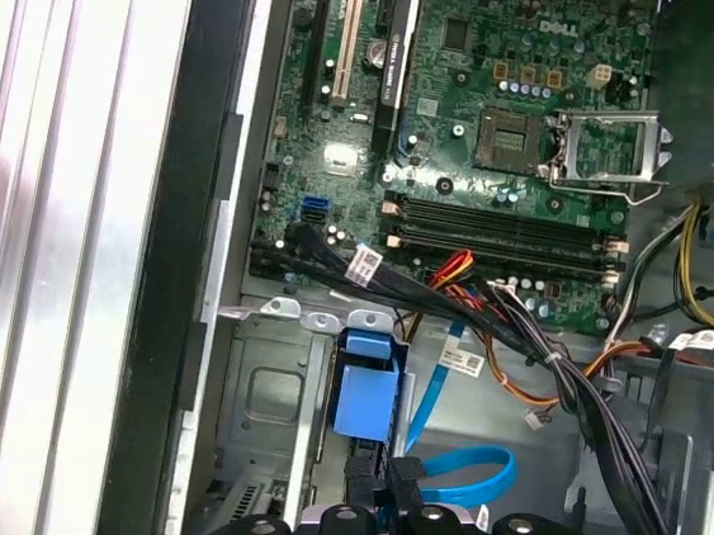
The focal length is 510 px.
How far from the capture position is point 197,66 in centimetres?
17.9

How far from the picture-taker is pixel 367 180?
1.106 ft

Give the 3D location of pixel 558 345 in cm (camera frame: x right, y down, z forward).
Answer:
(11.8, 4.6, 29.4)

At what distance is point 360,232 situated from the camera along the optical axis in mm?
334

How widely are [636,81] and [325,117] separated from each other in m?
0.213

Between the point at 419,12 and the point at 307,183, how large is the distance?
0.121m

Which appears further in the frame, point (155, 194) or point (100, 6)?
point (100, 6)

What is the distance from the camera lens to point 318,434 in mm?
191

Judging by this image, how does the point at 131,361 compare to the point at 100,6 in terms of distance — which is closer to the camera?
the point at 131,361

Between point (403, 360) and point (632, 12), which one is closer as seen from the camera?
point (403, 360)

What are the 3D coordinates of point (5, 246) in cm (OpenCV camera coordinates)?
(-24.5, -1.5, 34.4)

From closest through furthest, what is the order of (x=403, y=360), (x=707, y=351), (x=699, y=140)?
(x=403, y=360)
(x=707, y=351)
(x=699, y=140)

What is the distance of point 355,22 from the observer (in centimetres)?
33.4

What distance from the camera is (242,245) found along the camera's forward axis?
30.8cm

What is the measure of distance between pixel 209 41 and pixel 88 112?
0.222 metres

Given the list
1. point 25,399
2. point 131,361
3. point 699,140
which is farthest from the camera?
point 25,399

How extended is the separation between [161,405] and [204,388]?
0.62 inches

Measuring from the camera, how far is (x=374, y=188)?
0.337 m

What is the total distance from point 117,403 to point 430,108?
0.267 m

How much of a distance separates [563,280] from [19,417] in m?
0.382

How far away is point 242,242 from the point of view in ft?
1.006

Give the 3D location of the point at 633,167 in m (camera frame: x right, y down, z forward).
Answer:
(0.184, -0.066, 0.339)

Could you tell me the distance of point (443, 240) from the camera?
1.078 ft
